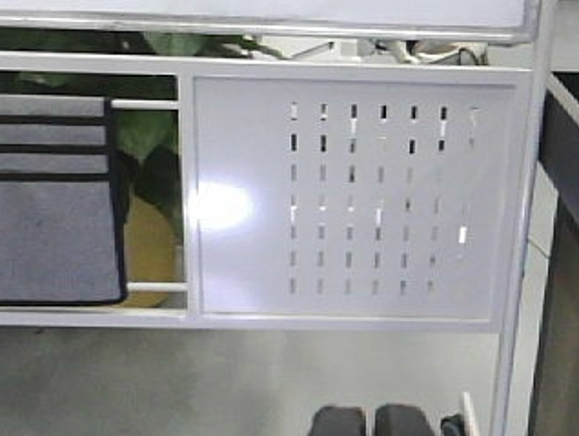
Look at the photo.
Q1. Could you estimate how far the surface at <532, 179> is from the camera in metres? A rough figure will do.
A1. 1.2m.

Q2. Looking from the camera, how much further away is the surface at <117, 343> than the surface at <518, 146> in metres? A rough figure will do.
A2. 0.9m.

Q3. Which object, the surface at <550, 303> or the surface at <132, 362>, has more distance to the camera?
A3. The surface at <132, 362>.

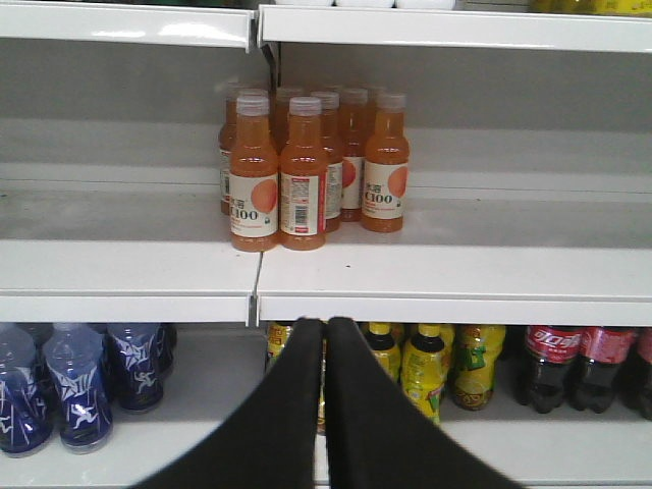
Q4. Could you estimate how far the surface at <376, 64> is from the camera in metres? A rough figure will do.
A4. 0.8m.

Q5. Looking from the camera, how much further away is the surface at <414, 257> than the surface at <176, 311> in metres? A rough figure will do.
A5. 0.1m.

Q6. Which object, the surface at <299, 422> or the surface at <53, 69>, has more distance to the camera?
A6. The surface at <53, 69>.

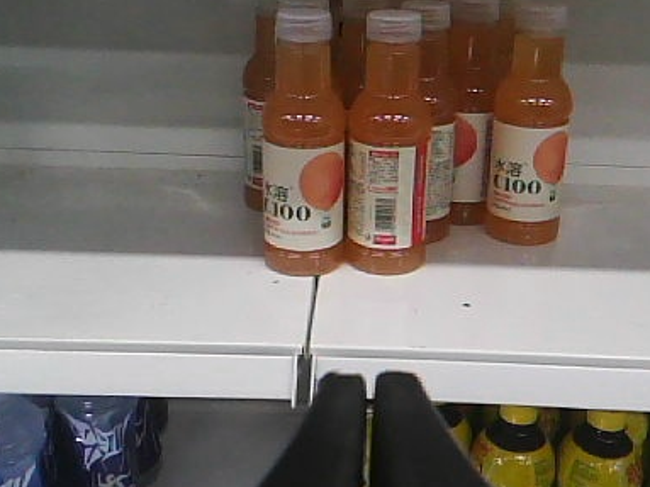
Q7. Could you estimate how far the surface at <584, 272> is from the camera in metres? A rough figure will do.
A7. 0.7m.

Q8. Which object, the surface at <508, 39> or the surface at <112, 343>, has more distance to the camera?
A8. The surface at <508, 39>.

